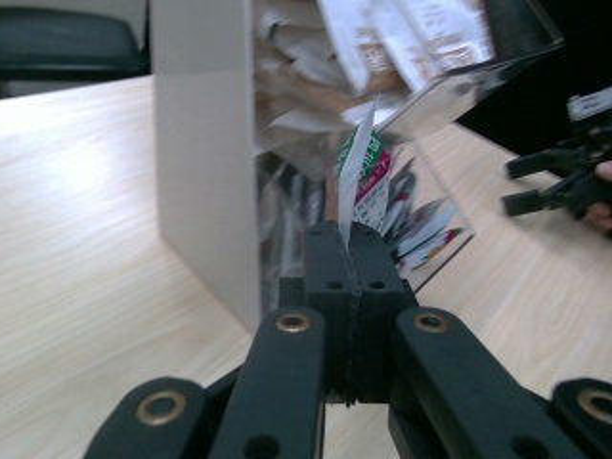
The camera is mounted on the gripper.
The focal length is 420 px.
Depth to point 27,253, please. Answer in a sentence.
Answer:
It's 28.7 cm away.
Give me the depth of the box @ 209,163. Tell me briefly.
Answer:
Roughly 23.8 cm.
In three-dimensional space, how far apart are point 339,131 and the box @ 209,163? Tell me briefly.
Answer:
About 9.3 cm apart.
Of point 465,425 and point 383,27, which sits deeper in the scene? Tell me briefly.
Answer:
Point 383,27, I'd say.
What's the depth of point 502,211 in this frame? Tell me briefly.
Answer:
Roughly 47.3 cm.
